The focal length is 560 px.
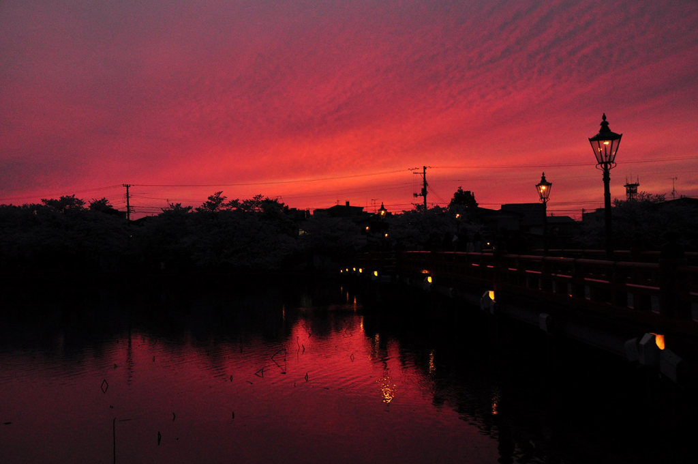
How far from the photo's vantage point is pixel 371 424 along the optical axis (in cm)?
1287

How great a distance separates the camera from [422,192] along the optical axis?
251 feet

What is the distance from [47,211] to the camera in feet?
245

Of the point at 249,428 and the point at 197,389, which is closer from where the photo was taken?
the point at 249,428

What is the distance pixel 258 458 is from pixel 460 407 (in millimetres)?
5370

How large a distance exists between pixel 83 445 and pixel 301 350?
1101 centimetres

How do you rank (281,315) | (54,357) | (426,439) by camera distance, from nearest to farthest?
(426,439) → (54,357) → (281,315)

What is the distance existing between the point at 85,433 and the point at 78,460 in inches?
63.9

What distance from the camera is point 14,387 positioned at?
56.4 feet

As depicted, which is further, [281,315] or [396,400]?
[281,315]

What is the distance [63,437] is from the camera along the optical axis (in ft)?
41.3

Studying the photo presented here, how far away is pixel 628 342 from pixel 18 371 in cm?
1922

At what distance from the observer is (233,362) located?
66.1ft

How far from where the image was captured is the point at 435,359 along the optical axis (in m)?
20.2

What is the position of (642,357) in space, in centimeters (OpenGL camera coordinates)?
(474, -203, -903)

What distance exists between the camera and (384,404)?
47.1 feet

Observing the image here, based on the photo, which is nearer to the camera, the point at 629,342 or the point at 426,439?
the point at 629,342

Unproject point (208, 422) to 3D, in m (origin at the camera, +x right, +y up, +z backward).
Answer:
(-3.34, -4.53, -13.33)

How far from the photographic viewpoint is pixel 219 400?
49.4 ft

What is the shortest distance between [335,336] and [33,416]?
14268 millimetres

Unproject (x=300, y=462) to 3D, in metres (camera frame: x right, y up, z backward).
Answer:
(-0.95, -4.48, -10.89)

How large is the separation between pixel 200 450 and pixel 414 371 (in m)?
8.50

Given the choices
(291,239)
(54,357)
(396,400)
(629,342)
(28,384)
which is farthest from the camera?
(291,239)
